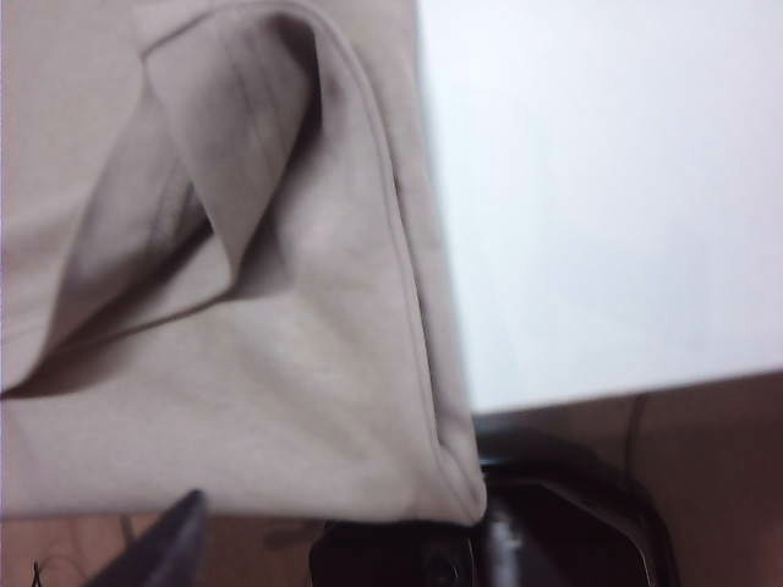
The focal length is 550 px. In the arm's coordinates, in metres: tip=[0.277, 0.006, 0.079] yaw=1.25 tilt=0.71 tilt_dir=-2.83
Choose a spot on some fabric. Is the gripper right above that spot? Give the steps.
Fabric: pixel (229, 324)
Where the gripper would land: (429, 458)
Error right in the image ≈ -0.068 m
Error up in the image ≈ 0.027 m
Image right, in the arm's axes = (cos(yaw), sin(yaw)) = (cos(1.25), sin(1.25)) = (0.315, 0.949)
Image up, in the arm's axes = (-sin(yaw), cos(yaw)) = (-0.949, 0.315)
Move = error right · image right + error up · image up = -0.068 · (0.315, 0.949) + 0.027 · (-0.949, 0.315) = (-0.047, -0.056) m
Goal = tip + move = (0.277, 0.006) + (-0.047, -0.056) = (0.230, -0.050) m
Length of the move = √((-0.047)² + (-0.056)²) = 0.073 m
Lined up (within 0.02 m)? 0.073 ≥ 0.02, so no
